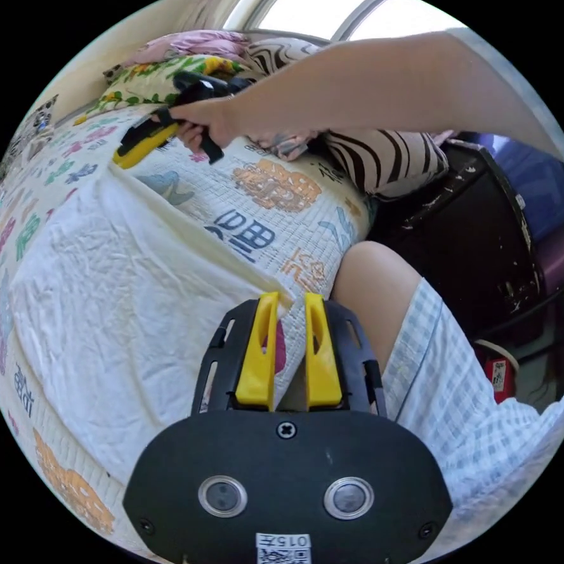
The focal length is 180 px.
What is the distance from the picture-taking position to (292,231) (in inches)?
10.48

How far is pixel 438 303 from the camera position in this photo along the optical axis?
0.171 m

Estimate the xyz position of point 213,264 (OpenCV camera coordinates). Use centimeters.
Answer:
(-8.1, -2.1, 20.2)

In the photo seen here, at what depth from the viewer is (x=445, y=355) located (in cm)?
12.2

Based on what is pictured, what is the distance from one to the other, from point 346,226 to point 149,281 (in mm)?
352

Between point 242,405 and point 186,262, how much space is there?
177 mm

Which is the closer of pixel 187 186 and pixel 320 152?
pixel 187 186

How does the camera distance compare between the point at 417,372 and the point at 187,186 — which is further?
the point at 187,186

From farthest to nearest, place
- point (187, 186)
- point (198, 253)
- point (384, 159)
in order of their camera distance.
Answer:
point (384, 159) > point (187, 186) > point (198, 253)

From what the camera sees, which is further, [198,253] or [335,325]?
[198,253]

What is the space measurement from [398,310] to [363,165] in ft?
1.209

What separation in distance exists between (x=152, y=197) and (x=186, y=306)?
0.191 m

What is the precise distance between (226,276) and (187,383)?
0.122 metres

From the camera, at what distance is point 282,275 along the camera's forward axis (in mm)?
225

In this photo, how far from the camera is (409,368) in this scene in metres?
0.135

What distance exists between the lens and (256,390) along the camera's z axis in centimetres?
6.1

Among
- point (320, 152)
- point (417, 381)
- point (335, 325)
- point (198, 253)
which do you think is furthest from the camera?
point (320, 152)

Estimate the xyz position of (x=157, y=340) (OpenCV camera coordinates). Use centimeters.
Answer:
(-12.3, 5.5, 14.4)

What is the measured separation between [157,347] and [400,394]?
0.240m

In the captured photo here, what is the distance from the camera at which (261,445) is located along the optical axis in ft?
0.127

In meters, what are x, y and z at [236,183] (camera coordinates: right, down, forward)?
(-0.083, -0.175, 0.287)

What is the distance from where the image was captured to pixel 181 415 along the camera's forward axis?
0.127 meters

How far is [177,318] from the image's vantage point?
0.162 m
